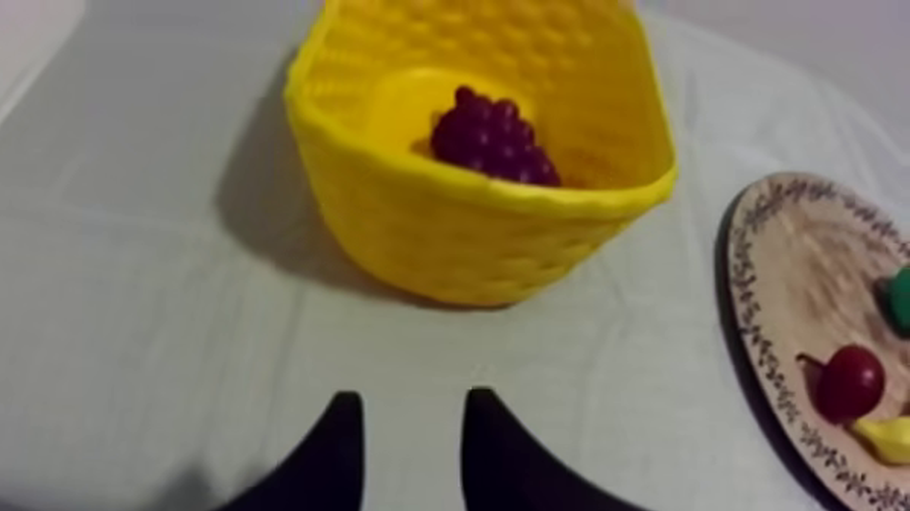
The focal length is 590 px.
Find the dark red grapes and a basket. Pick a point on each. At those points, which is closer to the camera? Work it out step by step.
Dark red grapes: at (495, 136), depth ≈ 34.4 cm
Basket: at (481, 236), depth ≈ 26.2 cm
Compare the depths: 26.2 < 34.4
Closer to the camera: basket
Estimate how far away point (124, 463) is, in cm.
26.3
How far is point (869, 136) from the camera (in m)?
0.527
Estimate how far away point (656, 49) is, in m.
0.515
